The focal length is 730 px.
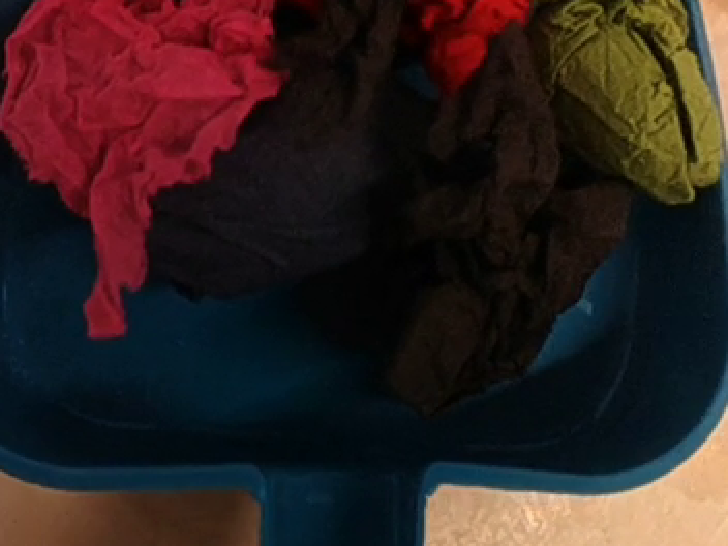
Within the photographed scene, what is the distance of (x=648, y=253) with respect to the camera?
0.384 ft

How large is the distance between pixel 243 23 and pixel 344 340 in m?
0.046

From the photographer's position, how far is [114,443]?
9.0 cm

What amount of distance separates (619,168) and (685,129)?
12 mm

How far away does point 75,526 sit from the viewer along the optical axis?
0.329 ft

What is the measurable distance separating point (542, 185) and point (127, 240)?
5.1 centimetres

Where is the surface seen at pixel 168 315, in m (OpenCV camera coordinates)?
(-0.028, 0.006, 0.102)

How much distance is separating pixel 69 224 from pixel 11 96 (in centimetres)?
2.5

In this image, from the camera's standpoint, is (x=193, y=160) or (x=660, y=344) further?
(x=660, y=344)

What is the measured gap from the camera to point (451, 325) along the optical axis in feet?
0.294

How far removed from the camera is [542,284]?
0.093 m

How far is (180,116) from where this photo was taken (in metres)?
0.079

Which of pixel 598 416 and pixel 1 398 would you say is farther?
pixel 598 416

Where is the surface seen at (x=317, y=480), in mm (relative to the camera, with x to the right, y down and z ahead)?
(-5, 24, 81)

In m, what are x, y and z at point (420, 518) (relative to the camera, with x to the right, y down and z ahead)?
(0.007, 0.028, 0.082)

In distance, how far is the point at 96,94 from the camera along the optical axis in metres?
0.079

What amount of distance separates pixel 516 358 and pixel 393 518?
0.027 metres

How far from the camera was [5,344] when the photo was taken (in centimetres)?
9.7

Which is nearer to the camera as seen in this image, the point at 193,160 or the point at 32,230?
the point at 193,160

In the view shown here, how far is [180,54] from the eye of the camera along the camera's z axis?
0.080m

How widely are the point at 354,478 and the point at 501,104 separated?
49mm
